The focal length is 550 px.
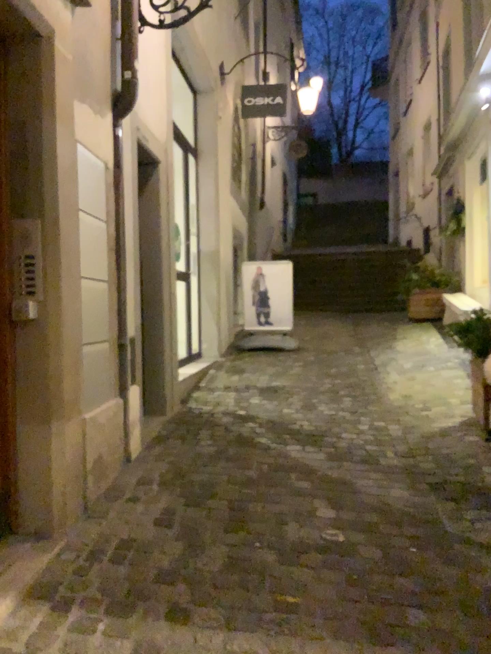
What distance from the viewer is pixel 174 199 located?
4738 mm

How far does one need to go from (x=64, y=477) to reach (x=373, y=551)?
1.34 m

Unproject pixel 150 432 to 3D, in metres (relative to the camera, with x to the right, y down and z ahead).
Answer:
(-0.63, 0.76, 3.71)

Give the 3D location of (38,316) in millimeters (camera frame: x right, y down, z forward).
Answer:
(-868, -13, 2314)

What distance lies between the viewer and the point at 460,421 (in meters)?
3.90

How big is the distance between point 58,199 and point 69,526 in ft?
4.64

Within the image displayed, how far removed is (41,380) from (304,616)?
53.8 inches

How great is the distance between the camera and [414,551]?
2285 millimetres

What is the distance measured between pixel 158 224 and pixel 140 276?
0.59m

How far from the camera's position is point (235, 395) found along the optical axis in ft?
15.4

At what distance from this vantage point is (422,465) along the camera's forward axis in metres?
3.18

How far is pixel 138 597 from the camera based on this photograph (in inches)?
76.4

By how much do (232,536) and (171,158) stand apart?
334 cm

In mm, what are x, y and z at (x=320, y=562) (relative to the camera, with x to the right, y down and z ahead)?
(299, 964, 2184)

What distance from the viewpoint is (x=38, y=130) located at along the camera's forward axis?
230 centimetres

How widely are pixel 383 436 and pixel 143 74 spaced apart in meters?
2.81

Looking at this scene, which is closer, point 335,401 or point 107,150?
point 107,150

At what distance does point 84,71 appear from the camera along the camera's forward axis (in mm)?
2682

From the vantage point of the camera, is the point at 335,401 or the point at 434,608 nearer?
the point at 434,608

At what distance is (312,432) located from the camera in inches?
149

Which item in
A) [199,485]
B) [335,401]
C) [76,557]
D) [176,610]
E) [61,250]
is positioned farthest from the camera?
[335,401]

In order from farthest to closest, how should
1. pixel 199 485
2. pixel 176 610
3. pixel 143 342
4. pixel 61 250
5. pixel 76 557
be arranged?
1. pixel 143 342
2. pixel 199 485
3. pixel 61 250
4. pixel 76 557
5. pixel 176 610

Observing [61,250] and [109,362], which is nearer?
[61,250]
